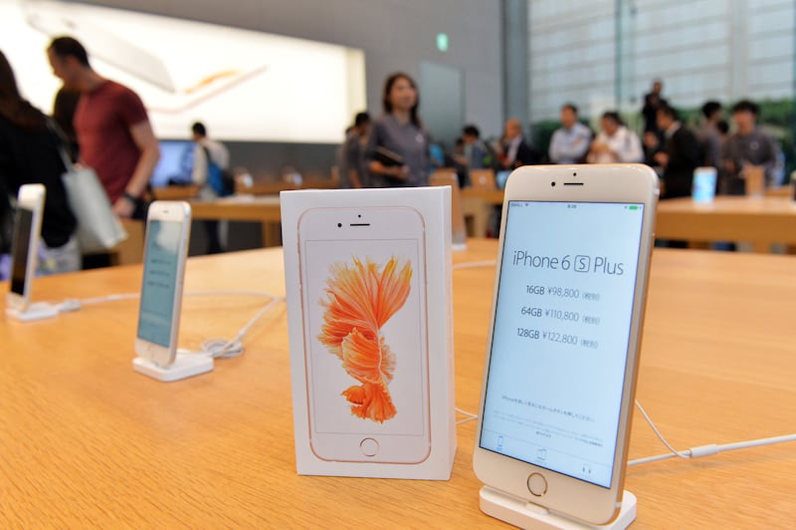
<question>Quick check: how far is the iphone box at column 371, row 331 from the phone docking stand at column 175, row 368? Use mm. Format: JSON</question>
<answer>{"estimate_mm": 225}</answer>
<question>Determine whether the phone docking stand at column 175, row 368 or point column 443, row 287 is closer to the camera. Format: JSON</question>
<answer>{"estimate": "point column 443, row 287"}</answer>
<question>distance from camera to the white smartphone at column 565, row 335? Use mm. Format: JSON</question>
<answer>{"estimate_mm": 433}</answer>
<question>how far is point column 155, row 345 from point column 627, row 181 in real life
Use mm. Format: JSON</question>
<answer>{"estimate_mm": 379}</answer>
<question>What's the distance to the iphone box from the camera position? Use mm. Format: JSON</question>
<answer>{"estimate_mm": 482}</answer>
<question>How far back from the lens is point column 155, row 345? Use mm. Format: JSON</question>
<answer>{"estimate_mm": 656}</answer>
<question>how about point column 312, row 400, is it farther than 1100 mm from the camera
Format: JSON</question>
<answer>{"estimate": false}</answer>
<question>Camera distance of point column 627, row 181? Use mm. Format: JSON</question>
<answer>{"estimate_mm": 424}</answer>
